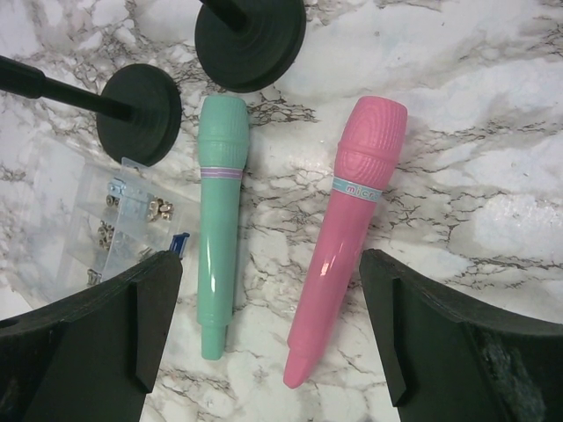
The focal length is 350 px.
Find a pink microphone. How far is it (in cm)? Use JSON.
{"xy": [372, 140], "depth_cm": 23.2}
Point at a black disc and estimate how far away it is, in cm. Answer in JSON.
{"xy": [244, 61], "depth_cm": 30.6}
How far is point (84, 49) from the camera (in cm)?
41.2
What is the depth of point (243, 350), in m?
0.324
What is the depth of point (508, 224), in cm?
23.8
